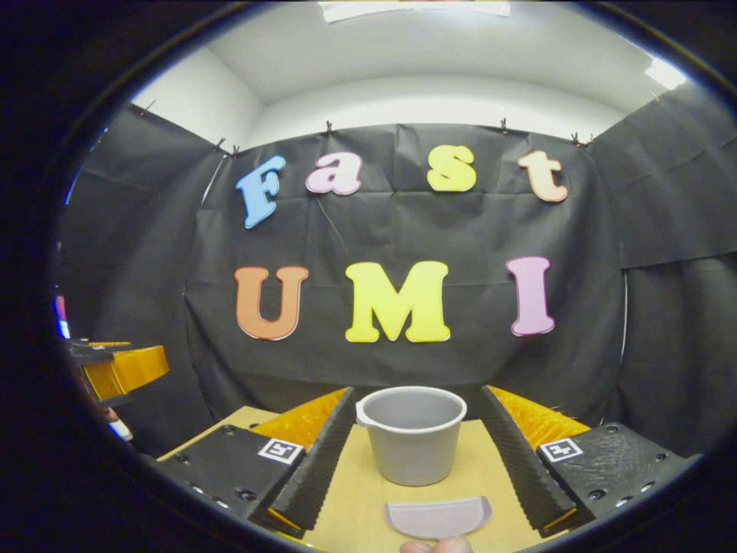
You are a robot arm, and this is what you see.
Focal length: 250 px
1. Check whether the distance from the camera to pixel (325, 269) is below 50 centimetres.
No.
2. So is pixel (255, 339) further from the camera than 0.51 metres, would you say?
Yes.
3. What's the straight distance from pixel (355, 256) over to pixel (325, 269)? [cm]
They're about 9.8 centimetres apart.
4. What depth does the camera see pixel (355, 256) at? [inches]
About 28.3 inches from the camera.
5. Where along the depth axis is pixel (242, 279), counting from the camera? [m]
I'd estimate 0.797 metres.
